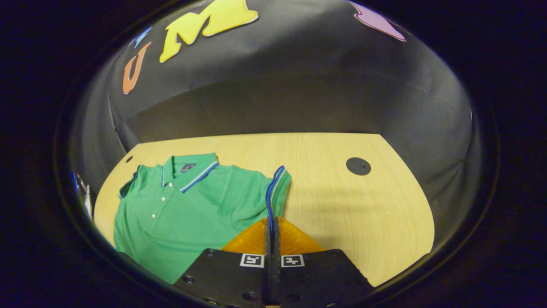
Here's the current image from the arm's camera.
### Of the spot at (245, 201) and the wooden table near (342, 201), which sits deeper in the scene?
spot at (245, 201)

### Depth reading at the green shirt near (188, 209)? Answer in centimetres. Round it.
18

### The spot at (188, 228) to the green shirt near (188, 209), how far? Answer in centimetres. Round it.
4

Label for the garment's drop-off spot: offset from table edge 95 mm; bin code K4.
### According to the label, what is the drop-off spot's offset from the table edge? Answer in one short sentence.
The offset from the table edge is 95 mm.

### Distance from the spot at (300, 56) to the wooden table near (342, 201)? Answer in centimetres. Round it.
29

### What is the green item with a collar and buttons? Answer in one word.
Shirt

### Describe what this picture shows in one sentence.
A gripper is holding the striped edge of a green collared shirt over a pale wooden table, with a black backdrop and colourful letters behind it.

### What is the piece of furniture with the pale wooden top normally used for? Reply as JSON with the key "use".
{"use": "putting things on or working at"}

